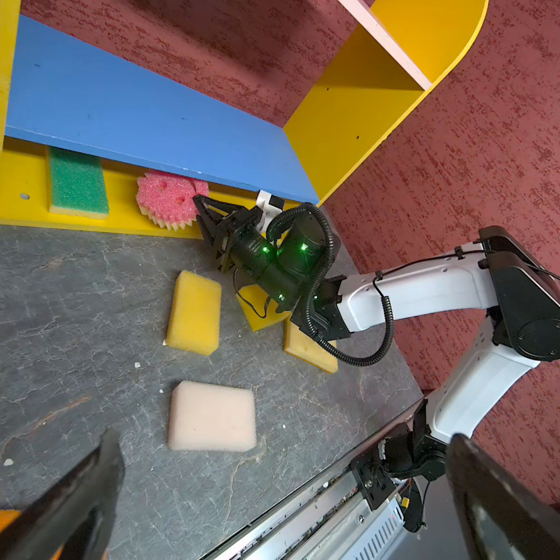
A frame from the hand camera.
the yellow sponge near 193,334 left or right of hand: left
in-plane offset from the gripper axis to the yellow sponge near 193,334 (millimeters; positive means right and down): [-124, 195]
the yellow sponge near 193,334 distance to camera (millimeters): 459
